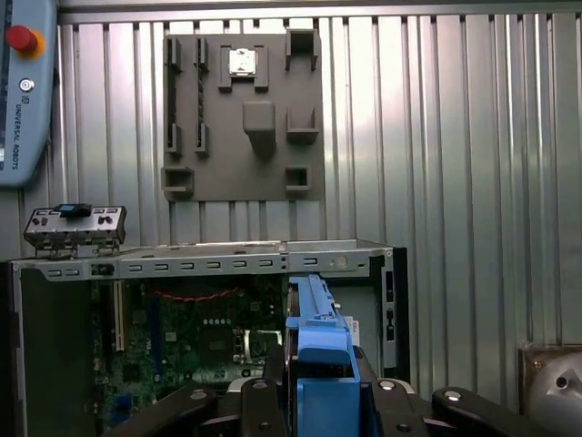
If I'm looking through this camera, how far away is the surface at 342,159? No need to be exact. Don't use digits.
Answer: forty-eight centimetres
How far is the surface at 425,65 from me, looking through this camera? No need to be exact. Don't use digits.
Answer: forty-eight centimetres
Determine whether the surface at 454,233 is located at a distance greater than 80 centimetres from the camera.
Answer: no
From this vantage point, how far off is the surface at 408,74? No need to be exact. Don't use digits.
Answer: forty-eight centimetres
